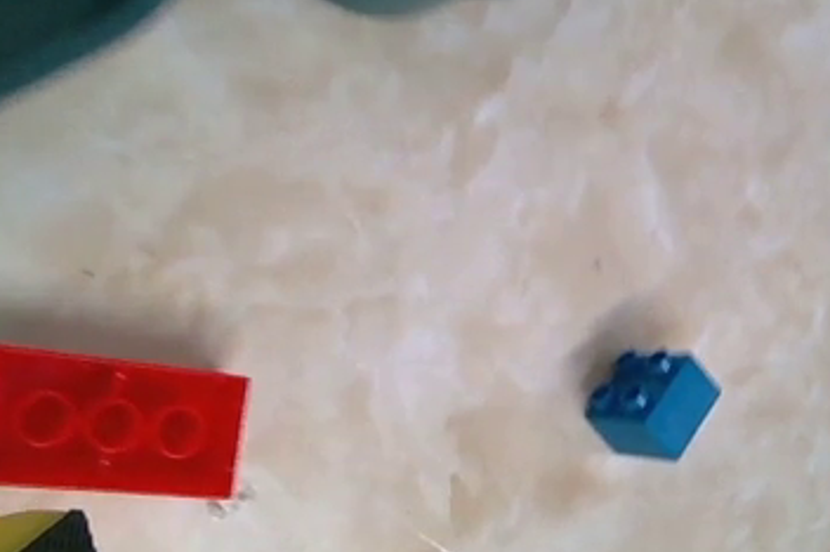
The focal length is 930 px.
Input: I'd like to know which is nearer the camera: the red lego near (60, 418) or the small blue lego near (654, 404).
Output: the red lego
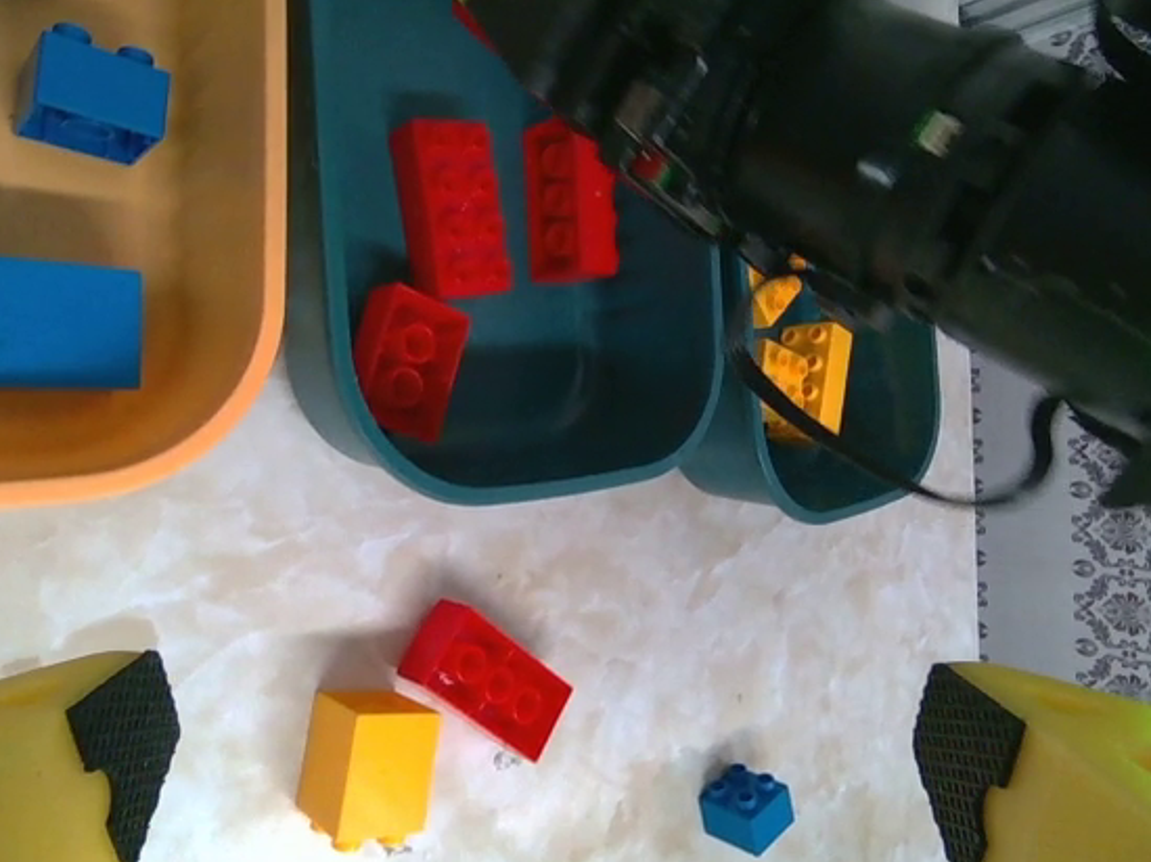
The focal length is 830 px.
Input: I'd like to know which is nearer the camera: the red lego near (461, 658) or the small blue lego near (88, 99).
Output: the small blue lego
